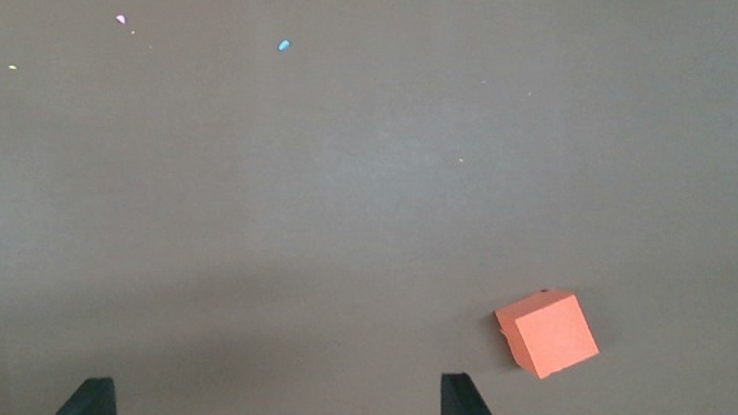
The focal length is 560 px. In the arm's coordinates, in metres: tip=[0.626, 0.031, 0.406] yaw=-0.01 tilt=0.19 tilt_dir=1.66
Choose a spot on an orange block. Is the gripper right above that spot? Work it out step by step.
Orange block: pixel (544, 325)
Where the gripper would land: (311, 267)
Error right in the image ~ 0.216 m
Error up in the image ~ -0.053 m
Image right, in the arm's axes = (cos(yaw), sin(yaw)) = (cos(-0.01), sin(-0.01)) = (1.000, -0.010)
Image up, in the arm's axes = (-sin(yaw), cos(yaw)) = (0.010, 1.000)
Move = error right * image right + error up * image up = 0.216 * (1.000, -0.010) + (-0.053) * (0.010, 1.000) = (0.215, -0.055) m
New position = tip + move = (0.626, 0.031) + (0.215, -0.055) = (0.841, -0.024) m
Length of the move = sqrt(0.215**2 + (-0.055)**2) = 0.222 m
Lined up (within 0.02 m)? 0.222 >= 0.02, so no
